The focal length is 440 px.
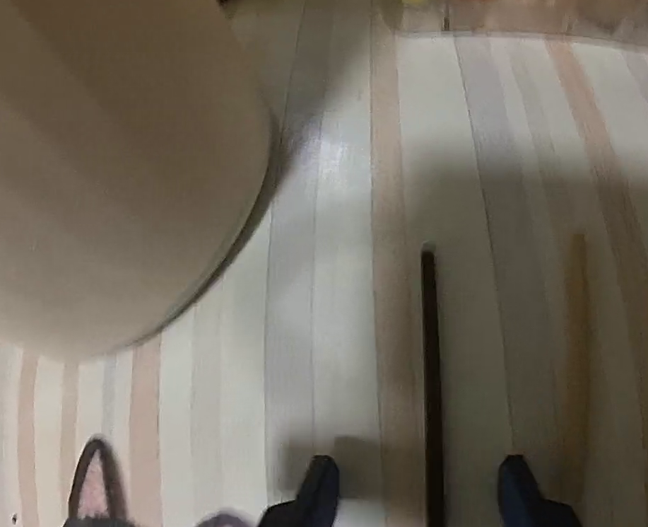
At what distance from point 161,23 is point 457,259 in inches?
4.58

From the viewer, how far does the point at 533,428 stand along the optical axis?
0.111 metres

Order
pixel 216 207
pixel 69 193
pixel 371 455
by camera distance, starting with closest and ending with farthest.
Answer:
pixel 69 193, pixel 371 455, pixel 216 207

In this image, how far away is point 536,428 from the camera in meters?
0.110

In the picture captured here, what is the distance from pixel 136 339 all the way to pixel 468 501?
0.424 ft

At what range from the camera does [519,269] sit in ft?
0.432

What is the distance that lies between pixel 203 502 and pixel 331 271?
90mm

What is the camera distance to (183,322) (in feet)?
0.508

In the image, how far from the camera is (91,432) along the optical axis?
0.149 metres

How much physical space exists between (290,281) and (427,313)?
0.048 m

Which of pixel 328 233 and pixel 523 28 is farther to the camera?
pixel 523 28

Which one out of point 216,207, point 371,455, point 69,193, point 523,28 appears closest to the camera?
point 69,193

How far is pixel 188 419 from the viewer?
140 mm

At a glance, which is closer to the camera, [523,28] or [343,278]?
[343,278]

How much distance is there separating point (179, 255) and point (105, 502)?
0.099m

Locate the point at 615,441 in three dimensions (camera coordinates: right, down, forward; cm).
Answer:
(8.8, 5.2, 10.2)

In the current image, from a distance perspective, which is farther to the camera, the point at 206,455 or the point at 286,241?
the point at 286,241

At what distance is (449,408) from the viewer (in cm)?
12.0

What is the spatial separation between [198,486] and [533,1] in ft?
0.804

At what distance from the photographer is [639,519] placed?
8.9 cm

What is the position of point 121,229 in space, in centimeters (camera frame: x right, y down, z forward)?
(-5.8, -1.2, 11.4)

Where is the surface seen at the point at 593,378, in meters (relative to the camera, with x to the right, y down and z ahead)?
(0.083, 0.033, 0.112)

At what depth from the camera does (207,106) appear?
12.3cm
